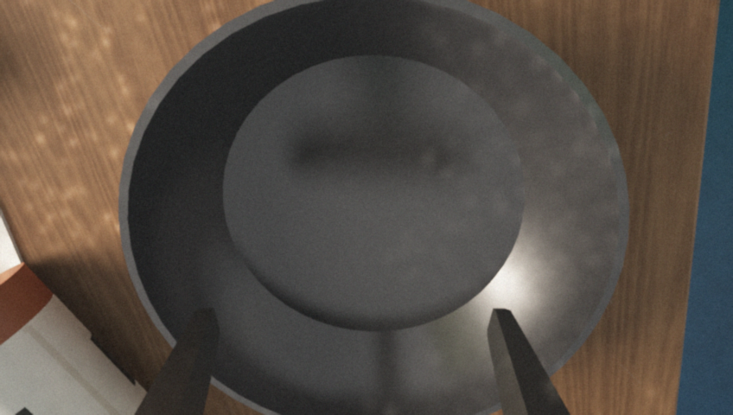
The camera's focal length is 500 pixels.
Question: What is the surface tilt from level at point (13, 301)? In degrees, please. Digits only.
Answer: 84

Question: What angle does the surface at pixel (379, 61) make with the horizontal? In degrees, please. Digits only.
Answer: 0

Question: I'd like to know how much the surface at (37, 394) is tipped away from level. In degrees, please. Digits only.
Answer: 47

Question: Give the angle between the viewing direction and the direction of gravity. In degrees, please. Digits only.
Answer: 25

